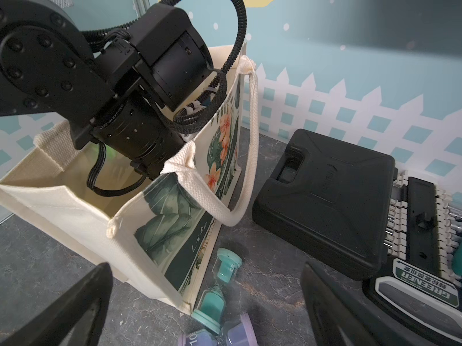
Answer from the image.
Prompt: To get my fingers lined up with the canvas bag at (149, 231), which way and how far do I move sideways (inches)? A rough figure will do.
Response: 2 inches to the left.

Prompt: Along the viewing direction, how far away is the canvas bag (inches)? A rough figure will do.
Response: Roughly 6 inches.

